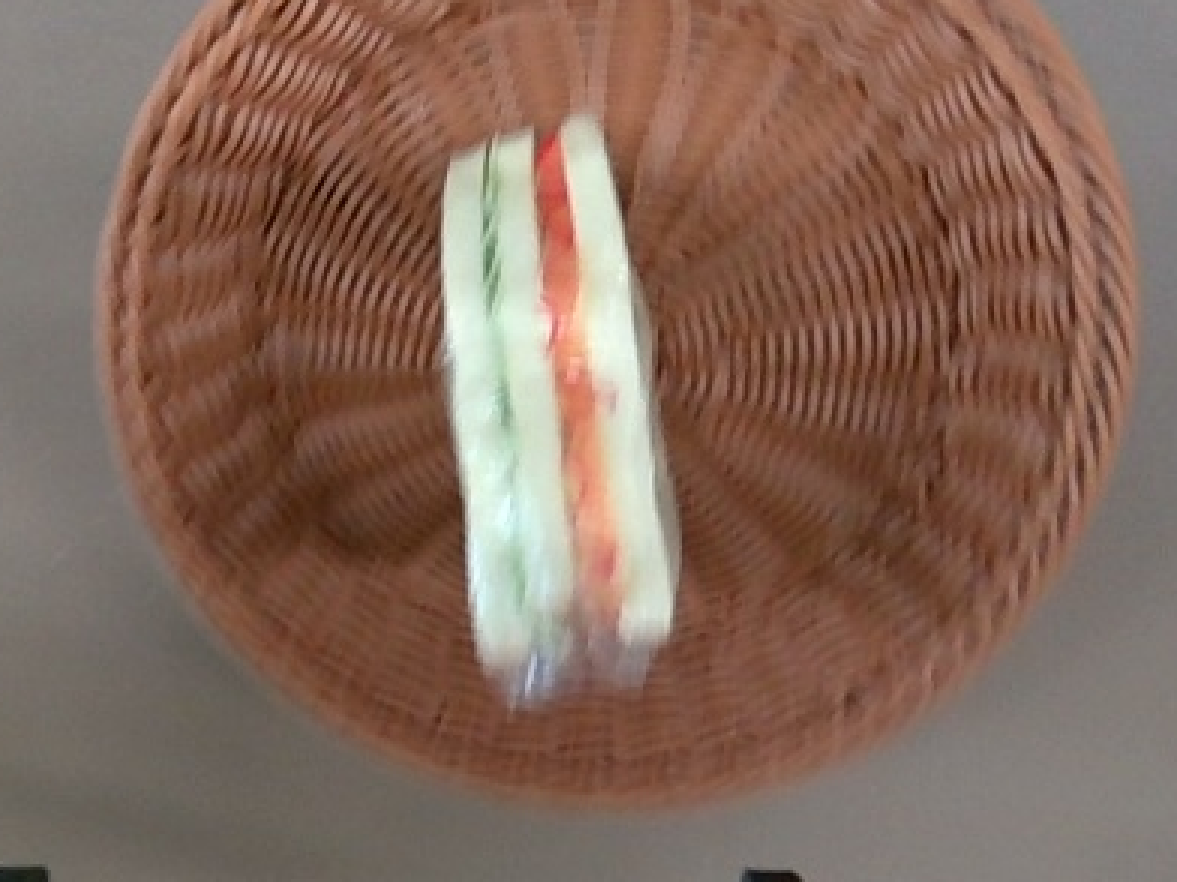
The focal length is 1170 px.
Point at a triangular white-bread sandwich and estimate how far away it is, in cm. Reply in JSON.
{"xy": [547, 340], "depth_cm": 30.1}
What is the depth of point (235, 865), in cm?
48.5
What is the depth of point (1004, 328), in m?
0.341
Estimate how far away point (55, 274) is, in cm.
39.2
